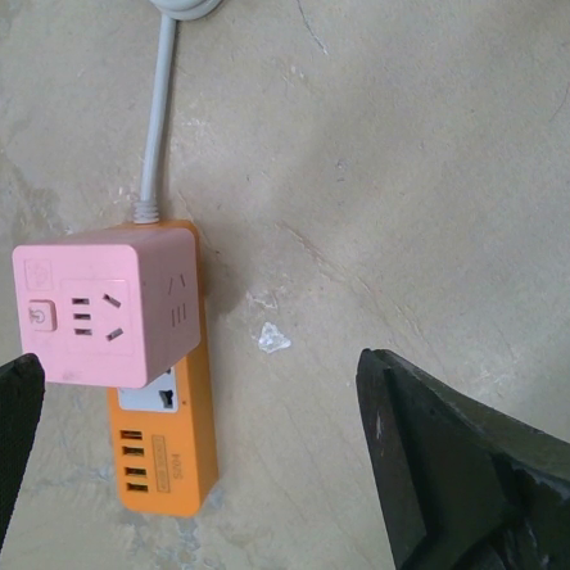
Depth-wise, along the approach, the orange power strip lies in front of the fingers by 4.5cm.
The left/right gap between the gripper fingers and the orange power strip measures 3.2cm left.
